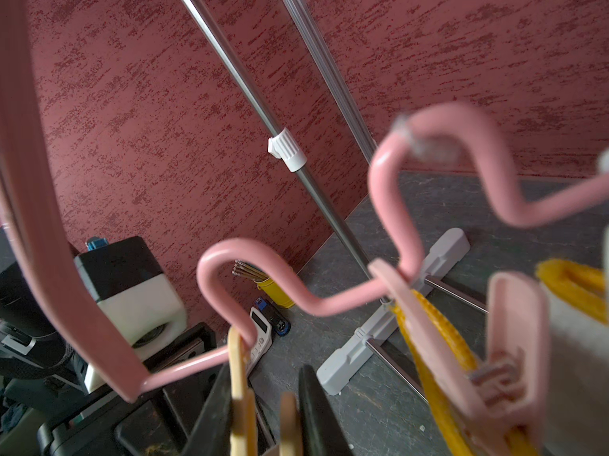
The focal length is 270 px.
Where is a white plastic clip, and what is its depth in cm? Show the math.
Location: (282, 145)
Edge pixels: (275, 136), (297, 170)
Apparent span = √((297 − 275)² + (170 − 136)²) = 40 px
Actual span ≈ 5.1 cm
Depth = focal length × actual span / apparent span = 270 × 5.1 / 40 = 34.4 cm
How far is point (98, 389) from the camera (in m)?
0.151
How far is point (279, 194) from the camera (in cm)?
81.2
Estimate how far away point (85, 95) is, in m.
0.579
